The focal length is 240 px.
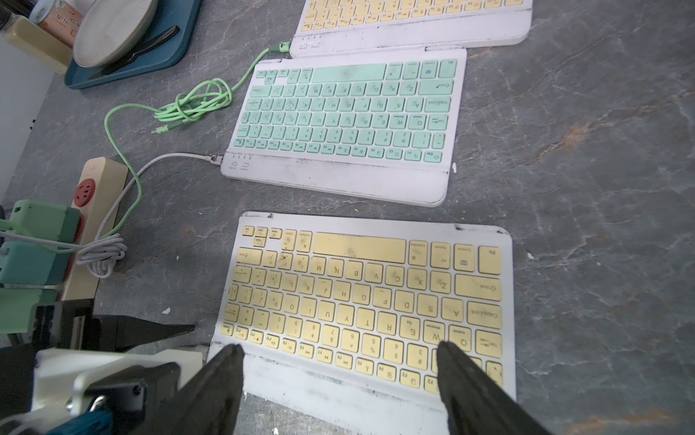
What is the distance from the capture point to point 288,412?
7.80 inches

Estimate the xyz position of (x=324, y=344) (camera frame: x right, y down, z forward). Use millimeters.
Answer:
(-13, 97, 198)

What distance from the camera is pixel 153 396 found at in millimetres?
117

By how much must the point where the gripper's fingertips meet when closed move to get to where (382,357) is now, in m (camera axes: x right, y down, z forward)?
(0.031, 0.048, 0.088)

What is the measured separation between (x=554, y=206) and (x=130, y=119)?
54.6 cm

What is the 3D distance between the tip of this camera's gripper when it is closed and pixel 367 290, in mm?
105

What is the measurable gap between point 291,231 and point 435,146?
0.148m

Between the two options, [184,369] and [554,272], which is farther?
[554,272]

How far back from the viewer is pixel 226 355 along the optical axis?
0.084 meters

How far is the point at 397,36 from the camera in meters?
0.251

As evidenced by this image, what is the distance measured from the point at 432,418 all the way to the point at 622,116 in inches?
9.47

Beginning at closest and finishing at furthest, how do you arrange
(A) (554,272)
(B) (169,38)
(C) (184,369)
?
1. (C) (184,369)
2. (A) (554,272)
3. (B) (169,38)

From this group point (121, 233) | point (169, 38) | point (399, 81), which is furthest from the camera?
point (169, 38)

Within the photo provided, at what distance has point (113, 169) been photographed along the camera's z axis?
333mm

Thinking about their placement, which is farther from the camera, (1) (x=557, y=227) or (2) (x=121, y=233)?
(2) (x=121, y=233)

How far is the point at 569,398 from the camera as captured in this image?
0.148 m

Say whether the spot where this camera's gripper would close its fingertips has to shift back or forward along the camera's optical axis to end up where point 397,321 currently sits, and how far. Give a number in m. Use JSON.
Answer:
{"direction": "forward", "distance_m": 0.091}

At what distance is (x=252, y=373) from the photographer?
0.691 feet

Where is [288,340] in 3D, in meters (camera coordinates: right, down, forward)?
(-0.045, 0.098, 0.209)

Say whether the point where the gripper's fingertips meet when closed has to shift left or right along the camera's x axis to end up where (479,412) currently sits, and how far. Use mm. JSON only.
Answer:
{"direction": "right", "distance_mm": 40}

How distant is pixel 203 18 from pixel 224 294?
40.8cm

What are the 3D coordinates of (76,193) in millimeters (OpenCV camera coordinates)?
(-349, -29, 321)

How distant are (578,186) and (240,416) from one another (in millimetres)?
316

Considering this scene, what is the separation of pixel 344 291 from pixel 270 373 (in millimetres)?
90

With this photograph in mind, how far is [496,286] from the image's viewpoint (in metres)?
0.171

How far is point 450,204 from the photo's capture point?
19.8cm

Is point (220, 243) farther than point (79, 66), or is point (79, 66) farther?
point (79, 66)
